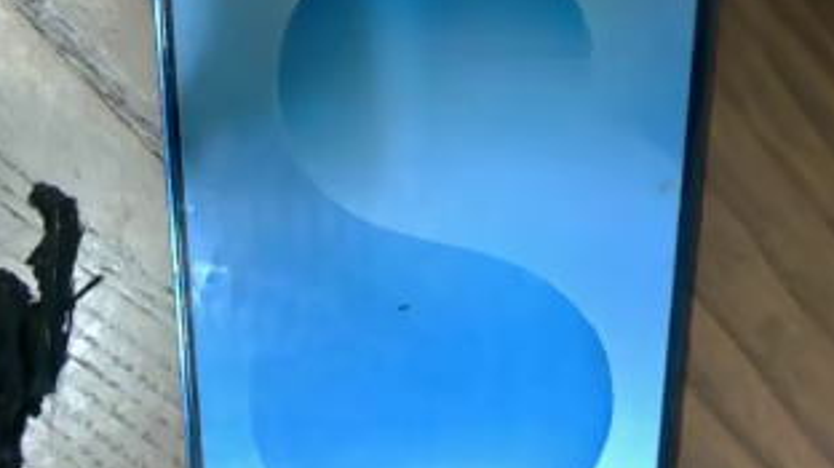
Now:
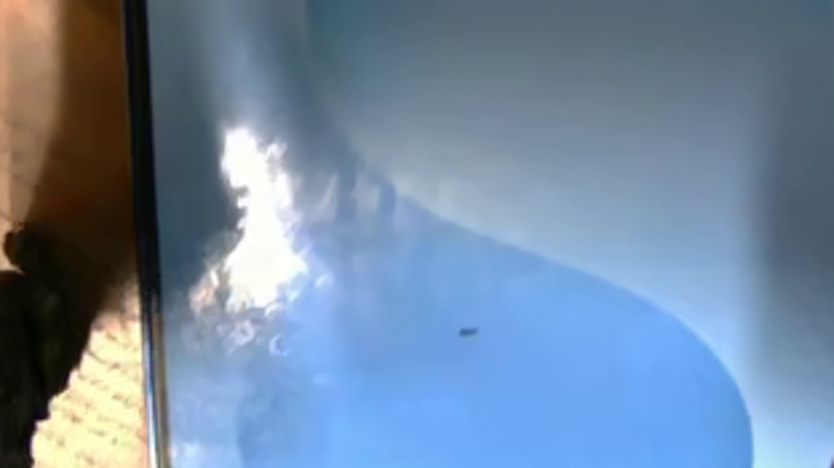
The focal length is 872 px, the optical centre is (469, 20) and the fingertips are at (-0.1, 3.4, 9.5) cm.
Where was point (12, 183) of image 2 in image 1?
out of view
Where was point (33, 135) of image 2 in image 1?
[24, 174]
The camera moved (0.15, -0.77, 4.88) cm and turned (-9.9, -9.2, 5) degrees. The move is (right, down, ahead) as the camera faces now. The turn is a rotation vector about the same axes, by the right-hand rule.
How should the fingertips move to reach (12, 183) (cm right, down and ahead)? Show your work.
Same point in image 1: out of view, so can't triangulate
Depth ≈ 9.1 cm
Right of the camera = (x − centre x) × depth ÷ focal length = (12 − 469) × 9.1 ÷ 872 = -4.8 cm
Down from the camera = (y − centre y) × depth ÷ focal length = (183 − 20) × 9.1 ÷ 872 = 1.7 cm
From the fingertips = (right, down, depth) − fingertips = (-4.8, 1.7, 9.1) − (-0.1, 3.4, 9.5) = (-4.7, -1.7, -0.4) cm
Between the fingers? maybe
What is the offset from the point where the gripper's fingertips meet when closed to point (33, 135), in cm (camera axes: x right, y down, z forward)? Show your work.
Same point in image 1: (24, 174)
Lens distortion: small
Corrected for the turn = (24, 174) rotated by (9.9, 9.2, -5) degrees = (202, 46)
Disparity in x = 202 − 33 = 169 px
Pixels from centre = 202 − 469 = -267 px
Depth = (focal length × move right − pixels from centre × move ahead) ÷ disparity = (872 × 0.15 − (-267) × 4.88) ÷ 169 = (130.8 − (-1302.96)) ÷ 169 = 1433.76 ÷ 169 = 8.5 cm
Right of the camera = (x − centre x) × depth ÷ focal length = (33 − 469) × 8.5 ÷ 872 = -4.2 cm
Down from the camera = (y − centre y) × depth ÷ focal length = (135 − 20) × 8.5 ÷ 872 = 1.1 cm
From the fingertips = (right, down, depth) − fingertips = (-4.2, 1.1, 8.5) − (-0.1, 3.4, 9.5) = (-4.1, -2.3, -1.0) cm
Between the fingers? no
